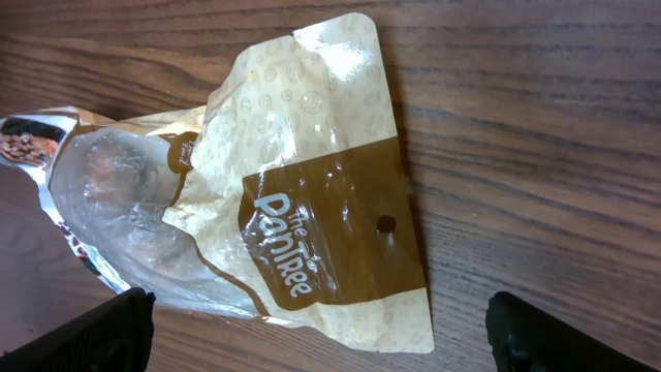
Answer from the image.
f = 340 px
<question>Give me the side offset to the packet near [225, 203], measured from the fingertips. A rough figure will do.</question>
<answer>My estimate is 0.04 m to the left.</answer>
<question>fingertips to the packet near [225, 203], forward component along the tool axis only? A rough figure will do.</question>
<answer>Approx. 0.06 m.</answer>
